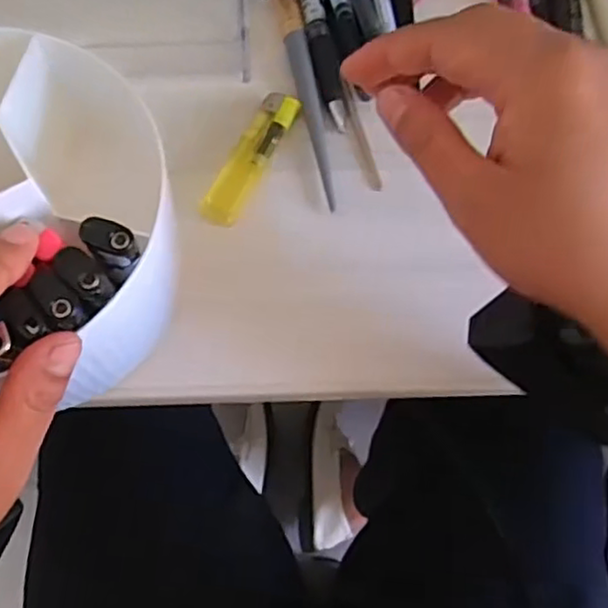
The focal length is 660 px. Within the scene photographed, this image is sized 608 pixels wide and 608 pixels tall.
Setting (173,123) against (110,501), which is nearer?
(173,123)

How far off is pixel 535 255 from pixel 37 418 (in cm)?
16.4

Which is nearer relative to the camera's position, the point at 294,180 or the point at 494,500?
the point at 294,180

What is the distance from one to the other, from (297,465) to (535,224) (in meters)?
0.850

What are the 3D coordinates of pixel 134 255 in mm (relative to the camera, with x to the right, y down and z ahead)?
(-59, -17, 229)

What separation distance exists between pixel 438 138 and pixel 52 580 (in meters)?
0.450

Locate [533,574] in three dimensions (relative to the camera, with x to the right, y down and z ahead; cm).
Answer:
(16.0, 19.0, 47.5)

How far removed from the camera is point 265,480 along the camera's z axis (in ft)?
3.186

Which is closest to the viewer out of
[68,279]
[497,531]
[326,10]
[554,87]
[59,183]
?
[554,87]

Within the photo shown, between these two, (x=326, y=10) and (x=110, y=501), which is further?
(x=110, y=501)

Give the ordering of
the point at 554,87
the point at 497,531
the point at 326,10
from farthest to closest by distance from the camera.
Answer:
the point at 497,531 → the point at 326,10 → the point at 554,87

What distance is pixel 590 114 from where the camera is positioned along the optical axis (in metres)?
0.191

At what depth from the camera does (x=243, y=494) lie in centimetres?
55.0

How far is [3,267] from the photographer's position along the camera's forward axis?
0.662ft

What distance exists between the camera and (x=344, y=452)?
1008mm

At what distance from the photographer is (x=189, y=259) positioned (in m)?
0.334

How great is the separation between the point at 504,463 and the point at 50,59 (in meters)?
0.417

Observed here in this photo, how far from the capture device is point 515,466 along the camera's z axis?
0.507 meters

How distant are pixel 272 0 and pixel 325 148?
0.304 ft

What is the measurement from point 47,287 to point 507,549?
40.8cm

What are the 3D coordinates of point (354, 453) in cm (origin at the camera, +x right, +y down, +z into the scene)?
(7.5, 22.7, 100.5)

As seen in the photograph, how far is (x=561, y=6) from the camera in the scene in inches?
14.63

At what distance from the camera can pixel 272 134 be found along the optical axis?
0.340 meters
